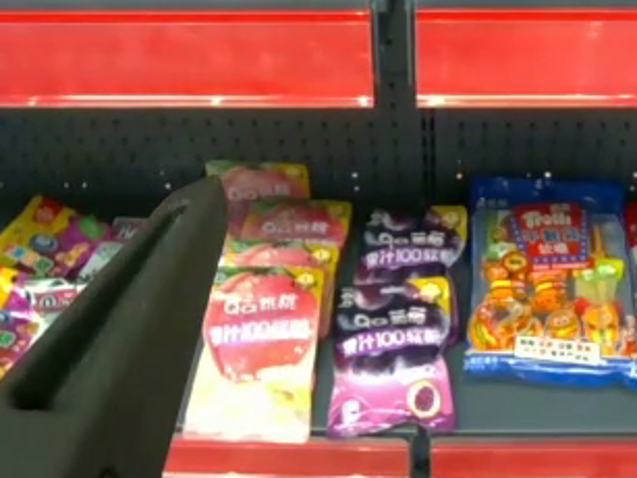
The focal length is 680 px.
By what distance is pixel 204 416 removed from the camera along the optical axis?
621 mm

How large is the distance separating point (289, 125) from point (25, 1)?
0.424 meters

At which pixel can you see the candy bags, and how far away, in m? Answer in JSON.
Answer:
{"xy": [548, 273], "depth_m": 0.628}

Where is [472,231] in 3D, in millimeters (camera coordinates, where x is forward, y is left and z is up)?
(676, -155, 6)

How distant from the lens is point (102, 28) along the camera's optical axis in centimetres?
30.5

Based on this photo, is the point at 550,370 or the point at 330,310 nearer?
the point at 550,370

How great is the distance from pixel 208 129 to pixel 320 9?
47.8 cm

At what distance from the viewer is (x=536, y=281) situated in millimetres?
624

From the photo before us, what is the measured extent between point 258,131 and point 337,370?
26.9 centimetres

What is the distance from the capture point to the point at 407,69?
0.293 metres

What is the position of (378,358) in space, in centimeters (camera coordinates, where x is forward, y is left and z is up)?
(61.8, -5.5, -10.9)

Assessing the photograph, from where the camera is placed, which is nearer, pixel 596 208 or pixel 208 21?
pixel 208 21

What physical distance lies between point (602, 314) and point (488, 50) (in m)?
0.403

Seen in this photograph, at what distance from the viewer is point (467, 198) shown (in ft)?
2.426

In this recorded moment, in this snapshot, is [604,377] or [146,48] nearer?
[146,48]

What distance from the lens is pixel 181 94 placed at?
0.307m

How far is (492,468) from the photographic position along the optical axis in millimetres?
576

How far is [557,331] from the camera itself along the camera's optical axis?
589 mm
